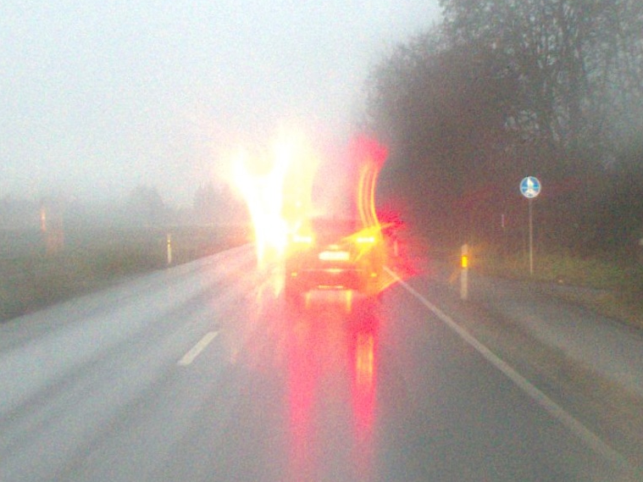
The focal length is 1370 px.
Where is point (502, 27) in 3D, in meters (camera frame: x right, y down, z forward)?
(6.40, -7.20, 48.02)

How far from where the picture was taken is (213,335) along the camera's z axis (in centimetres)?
1795

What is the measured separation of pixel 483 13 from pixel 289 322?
27.9 metres

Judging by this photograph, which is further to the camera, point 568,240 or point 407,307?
point 568,240

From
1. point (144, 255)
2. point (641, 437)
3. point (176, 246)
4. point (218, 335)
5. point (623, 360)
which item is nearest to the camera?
point (641, 437)

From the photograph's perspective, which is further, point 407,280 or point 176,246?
point 176,246

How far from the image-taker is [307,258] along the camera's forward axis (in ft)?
76.5

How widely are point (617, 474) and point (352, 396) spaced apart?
14893 mm

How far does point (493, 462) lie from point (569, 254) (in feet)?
119

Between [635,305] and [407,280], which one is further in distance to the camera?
[635,305]

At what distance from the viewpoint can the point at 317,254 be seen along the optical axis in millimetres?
23248

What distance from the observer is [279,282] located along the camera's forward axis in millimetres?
23333

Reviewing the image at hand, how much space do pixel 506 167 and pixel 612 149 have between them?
724cm

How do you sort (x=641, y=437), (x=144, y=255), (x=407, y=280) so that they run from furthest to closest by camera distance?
1. (x=144, y=255)
2. (x=407, y=280)
3. (x=641, y=437)

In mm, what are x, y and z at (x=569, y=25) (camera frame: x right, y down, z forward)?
(8763, -7234, 47954)

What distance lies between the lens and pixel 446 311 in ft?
73.8

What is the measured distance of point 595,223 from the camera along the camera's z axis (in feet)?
145

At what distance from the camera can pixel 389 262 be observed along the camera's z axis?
921 inches

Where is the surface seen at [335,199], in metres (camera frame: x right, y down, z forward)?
(0.23, -0.68, 23.52)

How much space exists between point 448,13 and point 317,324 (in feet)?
89.0

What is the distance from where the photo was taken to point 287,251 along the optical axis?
77.0 ft

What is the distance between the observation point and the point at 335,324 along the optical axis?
23357mm

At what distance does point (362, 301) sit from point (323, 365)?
125 cm
